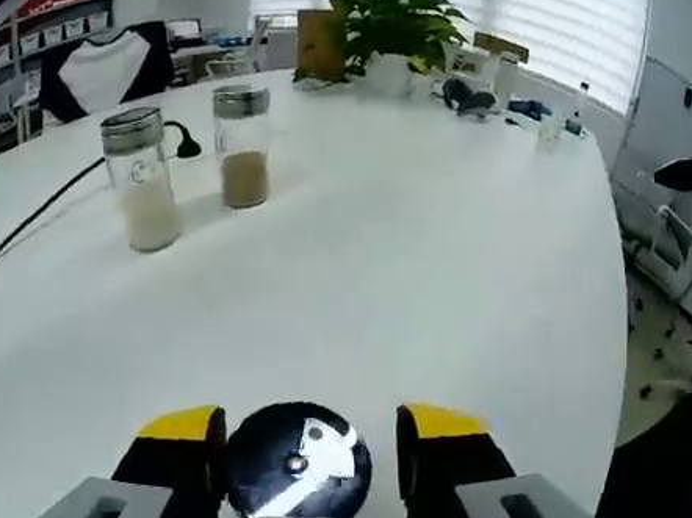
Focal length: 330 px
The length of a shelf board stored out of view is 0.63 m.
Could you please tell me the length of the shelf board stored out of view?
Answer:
The shelf board is 0.63 m long.
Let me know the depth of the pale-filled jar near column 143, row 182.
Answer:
22.4 cm
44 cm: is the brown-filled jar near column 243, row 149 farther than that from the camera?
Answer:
no
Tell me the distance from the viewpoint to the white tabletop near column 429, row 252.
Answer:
30.4 cm
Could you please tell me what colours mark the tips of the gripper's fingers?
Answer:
Yellow and black
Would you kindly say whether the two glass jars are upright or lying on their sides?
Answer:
Both upright
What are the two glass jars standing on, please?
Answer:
The white table
